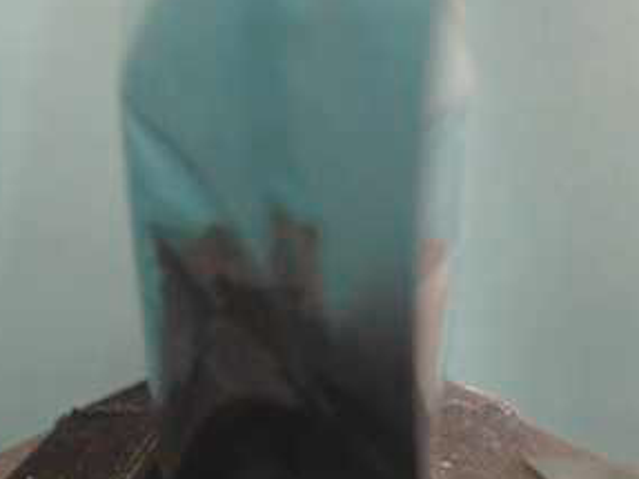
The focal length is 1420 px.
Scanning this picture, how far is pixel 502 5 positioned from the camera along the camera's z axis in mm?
225

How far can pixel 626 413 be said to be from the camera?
18.2 centimetres

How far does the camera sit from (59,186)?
0.200 m

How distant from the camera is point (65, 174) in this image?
20.1 cm

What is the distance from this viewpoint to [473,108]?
21.3 cm

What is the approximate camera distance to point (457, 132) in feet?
0.688

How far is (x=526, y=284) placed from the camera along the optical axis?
0.637 feet

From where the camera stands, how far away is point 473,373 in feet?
0.608

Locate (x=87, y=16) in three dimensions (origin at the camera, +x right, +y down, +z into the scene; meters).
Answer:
(-0.035, -0.034, 0.217)

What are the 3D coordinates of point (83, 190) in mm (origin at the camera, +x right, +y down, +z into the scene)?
(-33, -7, 199)

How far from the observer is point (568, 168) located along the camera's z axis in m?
0.206
